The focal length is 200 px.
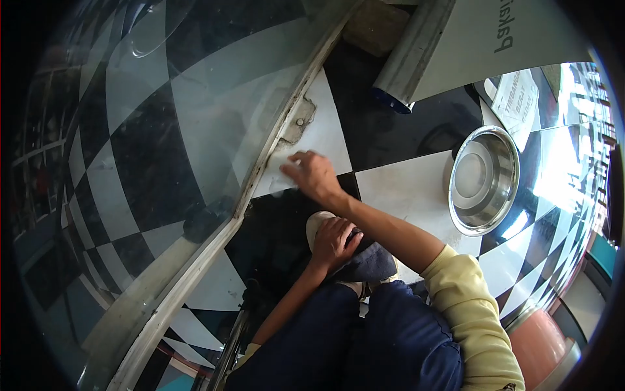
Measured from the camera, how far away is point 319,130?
0.418m

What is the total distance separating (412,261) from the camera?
27.5cm

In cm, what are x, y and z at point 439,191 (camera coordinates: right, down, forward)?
(31.7, -0.8, 44.2)

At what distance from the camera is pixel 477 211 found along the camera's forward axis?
0.422 metres

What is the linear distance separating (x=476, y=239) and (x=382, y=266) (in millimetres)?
403

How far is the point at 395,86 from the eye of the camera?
30.2cm

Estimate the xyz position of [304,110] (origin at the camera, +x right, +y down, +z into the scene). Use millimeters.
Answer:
(-23, -180, 399)

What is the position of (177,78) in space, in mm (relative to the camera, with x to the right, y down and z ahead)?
(-371, -314, 375)

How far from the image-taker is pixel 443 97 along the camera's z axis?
37.6 cm

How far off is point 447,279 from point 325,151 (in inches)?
13.46

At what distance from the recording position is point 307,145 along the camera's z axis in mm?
428

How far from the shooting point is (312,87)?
0.387 metres

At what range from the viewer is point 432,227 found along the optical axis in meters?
0.473

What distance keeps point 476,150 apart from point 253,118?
0.554 meters

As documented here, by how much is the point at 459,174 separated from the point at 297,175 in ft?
1.344

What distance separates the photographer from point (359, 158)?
435 millimetres

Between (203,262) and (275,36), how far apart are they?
47.0cm
